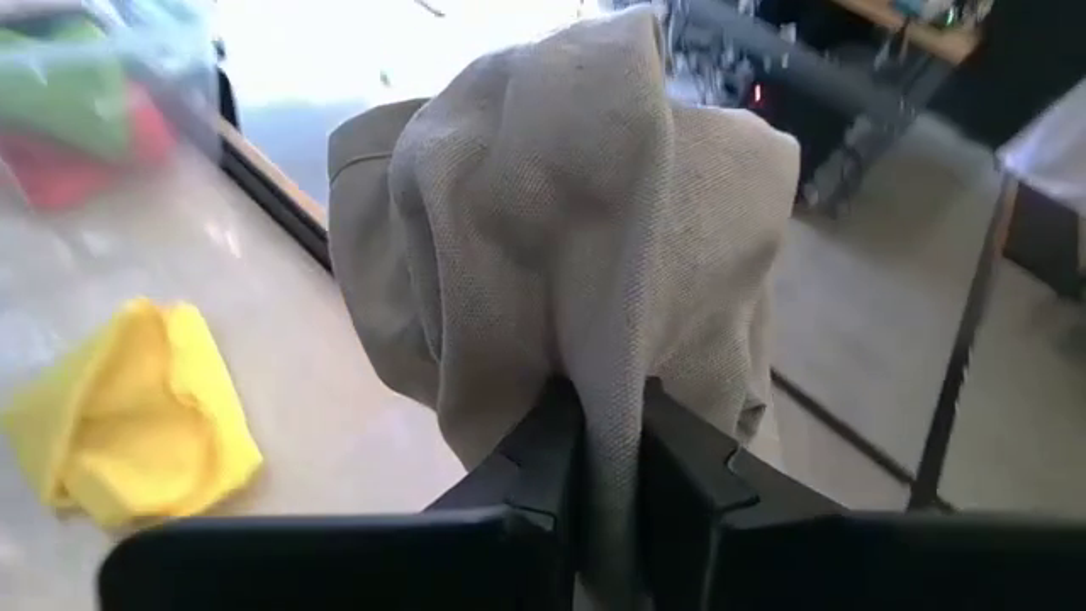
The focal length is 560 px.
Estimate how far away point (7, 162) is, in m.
0.400
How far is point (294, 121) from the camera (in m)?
0.623
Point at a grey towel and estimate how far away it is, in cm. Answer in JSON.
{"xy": [564, 206], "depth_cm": 9.6}
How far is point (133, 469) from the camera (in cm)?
30.2
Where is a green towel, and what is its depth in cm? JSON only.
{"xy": [61, 100], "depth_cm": 39.7}
